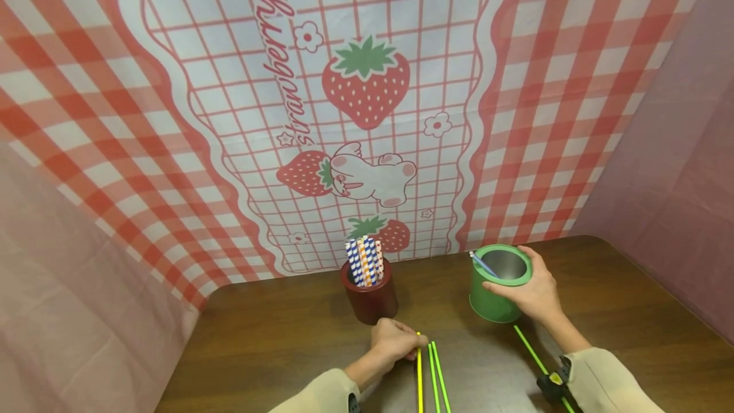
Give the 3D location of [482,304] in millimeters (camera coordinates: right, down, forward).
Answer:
(237, 214, 543)

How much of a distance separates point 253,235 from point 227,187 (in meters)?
0.152

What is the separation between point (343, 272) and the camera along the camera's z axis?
0.549 meters

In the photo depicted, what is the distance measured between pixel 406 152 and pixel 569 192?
0.391m

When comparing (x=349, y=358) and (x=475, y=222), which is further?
(x=475, y=222)

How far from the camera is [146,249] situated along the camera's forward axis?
55.5cm

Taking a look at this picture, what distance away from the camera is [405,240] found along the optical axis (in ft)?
2.164

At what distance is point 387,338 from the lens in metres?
0.465

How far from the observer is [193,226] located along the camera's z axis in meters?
0.589

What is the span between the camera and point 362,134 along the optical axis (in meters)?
0.452

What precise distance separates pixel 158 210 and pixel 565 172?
2.696 feet

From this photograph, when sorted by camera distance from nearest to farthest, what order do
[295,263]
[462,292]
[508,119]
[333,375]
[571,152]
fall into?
1. [333,375]
2. [508,119]
3. [571,152]
4. [462,292]
5. [295,263]

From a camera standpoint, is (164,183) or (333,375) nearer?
(333,375)

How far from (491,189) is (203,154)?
0.544m

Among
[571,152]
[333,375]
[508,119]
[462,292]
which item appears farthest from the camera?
[462,292]

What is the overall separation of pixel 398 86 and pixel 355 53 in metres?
0.080

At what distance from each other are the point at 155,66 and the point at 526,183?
66.2 centimetres

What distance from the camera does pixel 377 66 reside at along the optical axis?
0.384 meters

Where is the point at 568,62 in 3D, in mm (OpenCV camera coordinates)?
(318, -243, 425)

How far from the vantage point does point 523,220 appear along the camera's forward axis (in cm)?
64.4

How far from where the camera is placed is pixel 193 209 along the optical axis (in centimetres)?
55.7

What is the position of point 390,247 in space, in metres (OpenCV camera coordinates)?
(0.073, 0.111, 0.671)
